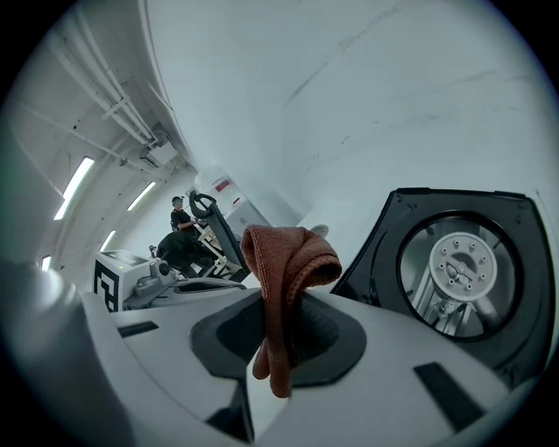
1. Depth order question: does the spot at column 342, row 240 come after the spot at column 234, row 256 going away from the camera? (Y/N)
N
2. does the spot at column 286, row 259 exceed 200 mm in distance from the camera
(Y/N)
N
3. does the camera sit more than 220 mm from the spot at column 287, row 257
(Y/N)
N
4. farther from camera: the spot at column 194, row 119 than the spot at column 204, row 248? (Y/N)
N
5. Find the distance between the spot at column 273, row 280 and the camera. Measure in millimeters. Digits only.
85
